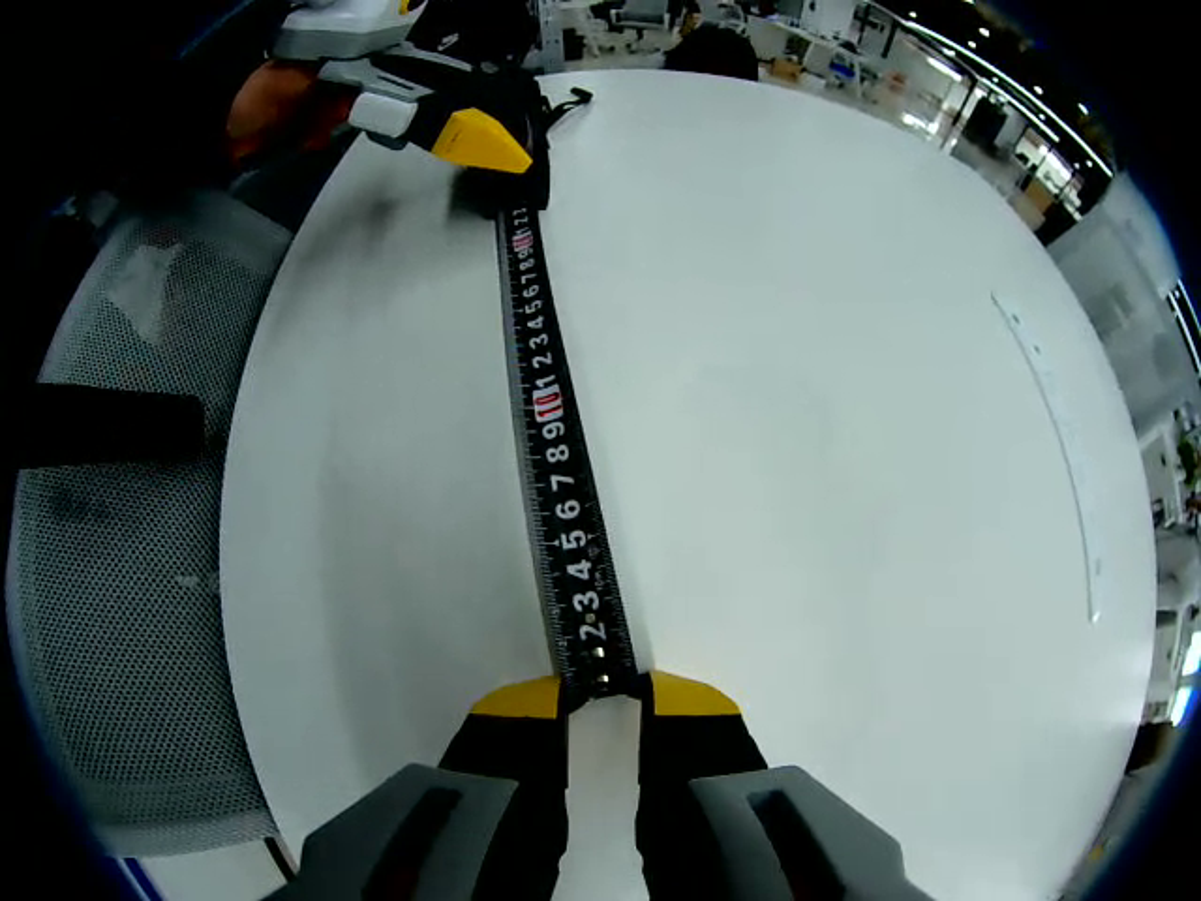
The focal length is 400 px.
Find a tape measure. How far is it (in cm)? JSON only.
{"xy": [569, 543], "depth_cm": 12.2}
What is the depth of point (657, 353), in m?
0.16
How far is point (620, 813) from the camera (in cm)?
11.2
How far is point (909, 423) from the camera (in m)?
0.15
